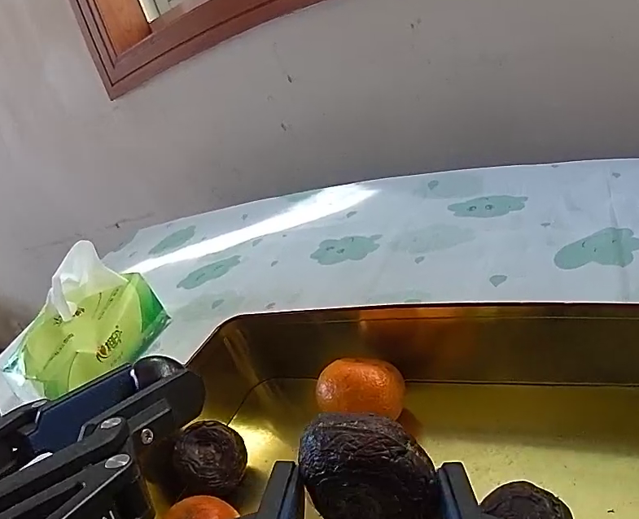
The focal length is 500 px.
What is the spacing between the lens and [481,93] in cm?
54.7

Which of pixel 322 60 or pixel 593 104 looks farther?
pixel 322 60

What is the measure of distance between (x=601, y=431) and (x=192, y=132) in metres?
0.757

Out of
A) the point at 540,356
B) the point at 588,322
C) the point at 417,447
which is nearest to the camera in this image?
the point at 417,447

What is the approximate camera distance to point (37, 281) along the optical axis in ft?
4.693

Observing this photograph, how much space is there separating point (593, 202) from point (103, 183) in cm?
92.9

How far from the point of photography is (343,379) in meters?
0.220

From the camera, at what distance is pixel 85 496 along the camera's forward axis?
3.79 inches

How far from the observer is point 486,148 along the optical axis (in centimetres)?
57.9

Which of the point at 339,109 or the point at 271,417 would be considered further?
the point at 339,109

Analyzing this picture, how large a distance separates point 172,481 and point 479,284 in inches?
8.64

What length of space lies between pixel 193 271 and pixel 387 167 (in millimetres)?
300

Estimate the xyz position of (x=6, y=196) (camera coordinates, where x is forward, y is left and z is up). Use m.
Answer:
(1.242, 0.900, 0.220)

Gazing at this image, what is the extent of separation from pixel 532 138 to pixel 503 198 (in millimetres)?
190

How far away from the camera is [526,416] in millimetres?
203

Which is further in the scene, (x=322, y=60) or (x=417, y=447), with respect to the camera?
(x=322, y=60)

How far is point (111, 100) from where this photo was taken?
843 millimetres

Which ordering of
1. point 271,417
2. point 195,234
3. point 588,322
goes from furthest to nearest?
point 195,234
point 271,417
point 588,322

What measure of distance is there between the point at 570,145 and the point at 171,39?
1.917 feet

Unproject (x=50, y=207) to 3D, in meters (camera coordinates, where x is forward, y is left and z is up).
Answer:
(1.149, 0.686, 0.157)

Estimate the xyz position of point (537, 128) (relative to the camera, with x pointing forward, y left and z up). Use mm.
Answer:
(533, -247, 161)

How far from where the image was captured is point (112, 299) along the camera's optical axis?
0.380 metres

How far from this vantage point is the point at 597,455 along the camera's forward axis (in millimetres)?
171
